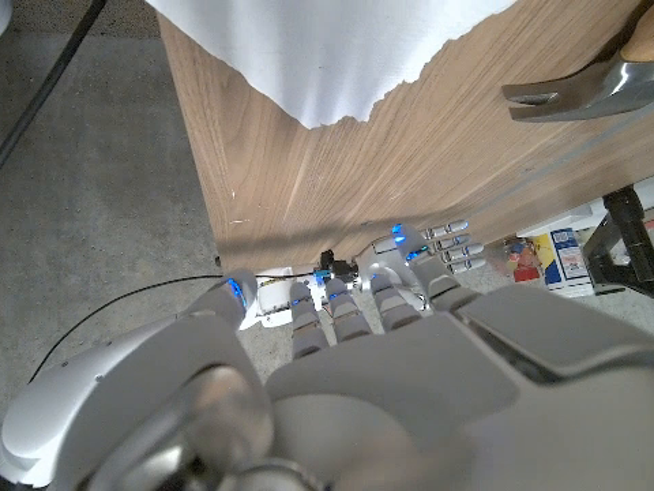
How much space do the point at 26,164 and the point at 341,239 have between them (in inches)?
38.63

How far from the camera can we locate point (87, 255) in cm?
83.1

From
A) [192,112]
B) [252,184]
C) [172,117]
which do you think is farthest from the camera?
[172,117]

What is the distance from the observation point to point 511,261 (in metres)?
1.109

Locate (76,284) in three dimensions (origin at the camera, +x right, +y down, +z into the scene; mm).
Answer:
(-728, 103, 805)

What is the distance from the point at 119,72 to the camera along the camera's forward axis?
38.77 inches

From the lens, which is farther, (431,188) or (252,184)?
(431,188)

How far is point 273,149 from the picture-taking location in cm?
29.1

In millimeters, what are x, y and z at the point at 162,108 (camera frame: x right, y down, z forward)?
(-564, -428, 1000)

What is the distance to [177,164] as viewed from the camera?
97.0 cm

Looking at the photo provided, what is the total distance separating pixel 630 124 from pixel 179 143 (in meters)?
1.053

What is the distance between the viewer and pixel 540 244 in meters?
1.055

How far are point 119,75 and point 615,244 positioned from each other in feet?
4.900

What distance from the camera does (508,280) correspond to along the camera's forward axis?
1.201 m

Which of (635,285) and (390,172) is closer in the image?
(390,172)

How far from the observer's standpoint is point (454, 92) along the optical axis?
0.268 metres

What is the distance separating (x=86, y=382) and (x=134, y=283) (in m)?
0.572

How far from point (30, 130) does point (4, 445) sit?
0.946 meters

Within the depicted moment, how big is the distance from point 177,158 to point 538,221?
1031mm

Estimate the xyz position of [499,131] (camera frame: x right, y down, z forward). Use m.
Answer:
(0.177, -0.108, 0.340)

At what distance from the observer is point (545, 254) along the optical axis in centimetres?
104.1

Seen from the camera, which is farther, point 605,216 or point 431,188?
point 605,216

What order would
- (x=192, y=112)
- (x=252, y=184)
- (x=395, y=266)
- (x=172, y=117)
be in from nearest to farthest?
(x=192, y=112)
(x=252, y=184)
(x=395, y=266)
(x=172, y=117)
